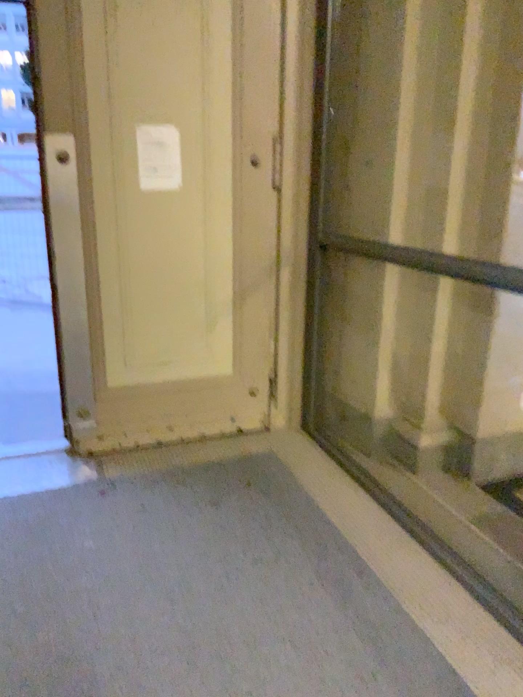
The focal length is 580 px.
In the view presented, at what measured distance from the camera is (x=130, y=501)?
2748mm

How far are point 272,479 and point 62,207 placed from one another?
1.68m

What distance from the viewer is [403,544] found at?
2438 millimetres

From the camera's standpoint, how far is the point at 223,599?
209 cm

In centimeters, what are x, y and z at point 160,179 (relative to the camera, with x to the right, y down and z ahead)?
(-49, -79, 284)

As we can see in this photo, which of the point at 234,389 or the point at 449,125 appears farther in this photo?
the point at 234,389

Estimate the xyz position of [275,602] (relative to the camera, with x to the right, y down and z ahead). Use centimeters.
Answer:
(5, 94, 208)

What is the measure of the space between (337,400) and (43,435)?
68.2 inches

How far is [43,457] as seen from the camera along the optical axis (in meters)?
3.14

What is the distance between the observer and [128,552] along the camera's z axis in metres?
2.35

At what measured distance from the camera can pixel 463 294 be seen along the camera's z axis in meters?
2.79

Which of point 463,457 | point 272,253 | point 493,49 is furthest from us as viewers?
point 272,253

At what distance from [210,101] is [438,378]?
1779 millimetres

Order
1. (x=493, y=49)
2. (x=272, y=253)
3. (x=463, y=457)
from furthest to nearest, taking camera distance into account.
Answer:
1. (x=272, y=253)
2. (x=463, y=457)
3. (x=493, y=49)

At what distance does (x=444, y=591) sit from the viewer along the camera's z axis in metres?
2.14

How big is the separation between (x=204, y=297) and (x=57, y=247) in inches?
30.3

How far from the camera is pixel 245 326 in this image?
10.4ft

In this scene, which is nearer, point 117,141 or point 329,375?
point 117,141

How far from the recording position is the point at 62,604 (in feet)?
6.74

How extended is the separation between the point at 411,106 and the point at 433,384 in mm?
1334

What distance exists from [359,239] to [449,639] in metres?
1.92

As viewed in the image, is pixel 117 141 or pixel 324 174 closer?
pixel 117 141

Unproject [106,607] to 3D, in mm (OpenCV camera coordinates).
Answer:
(-544, 941, 2041)
